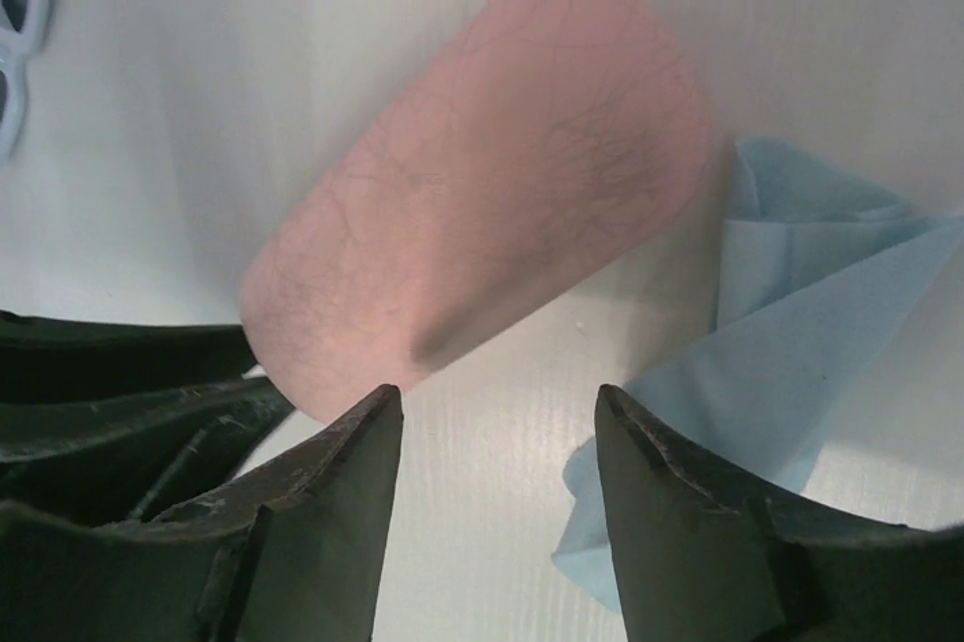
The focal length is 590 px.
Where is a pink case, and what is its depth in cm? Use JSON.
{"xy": [526, 164], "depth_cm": 14.3}
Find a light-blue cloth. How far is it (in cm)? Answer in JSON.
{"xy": [830, 253], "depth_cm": 12.2}
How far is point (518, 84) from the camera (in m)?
0.139
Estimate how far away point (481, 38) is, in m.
0.145
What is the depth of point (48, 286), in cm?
33.8
